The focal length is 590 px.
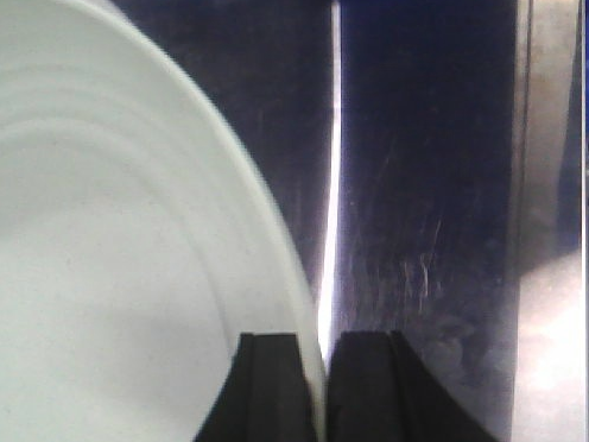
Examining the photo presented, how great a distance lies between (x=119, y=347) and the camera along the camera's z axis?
0.508 ft

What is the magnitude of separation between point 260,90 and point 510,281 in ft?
0.696

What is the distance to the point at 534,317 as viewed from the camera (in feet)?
0.867

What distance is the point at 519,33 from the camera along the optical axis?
0.363m

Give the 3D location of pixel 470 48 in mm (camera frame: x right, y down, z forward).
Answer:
(112, -109, 367)

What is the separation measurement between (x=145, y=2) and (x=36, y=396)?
0.399m

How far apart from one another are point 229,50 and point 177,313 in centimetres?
32.2

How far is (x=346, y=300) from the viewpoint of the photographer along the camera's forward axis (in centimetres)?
29.3

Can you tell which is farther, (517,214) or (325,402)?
(517,214)

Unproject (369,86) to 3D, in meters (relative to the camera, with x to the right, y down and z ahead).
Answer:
(0.048, -0.086, 0.372)

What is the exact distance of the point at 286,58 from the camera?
411 mm

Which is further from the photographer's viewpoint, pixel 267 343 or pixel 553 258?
pixel 553 258

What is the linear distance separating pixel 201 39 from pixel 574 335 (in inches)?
13.00

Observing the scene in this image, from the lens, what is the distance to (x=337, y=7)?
1.367ft

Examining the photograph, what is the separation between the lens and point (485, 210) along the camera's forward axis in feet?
0.992

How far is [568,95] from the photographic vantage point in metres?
0.332

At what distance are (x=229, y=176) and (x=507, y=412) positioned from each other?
0.182m

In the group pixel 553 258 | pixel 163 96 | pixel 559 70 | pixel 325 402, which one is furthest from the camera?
pixel 559 70

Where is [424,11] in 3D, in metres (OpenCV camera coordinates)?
(0.088, -0.141, 0.392)

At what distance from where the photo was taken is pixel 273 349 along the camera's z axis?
0.338 ft

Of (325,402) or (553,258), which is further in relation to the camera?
(553,258)

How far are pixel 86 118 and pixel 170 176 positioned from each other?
2.9 cm

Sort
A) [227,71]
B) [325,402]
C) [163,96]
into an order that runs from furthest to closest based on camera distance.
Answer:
[227,71]
[163,96]
[325,402]
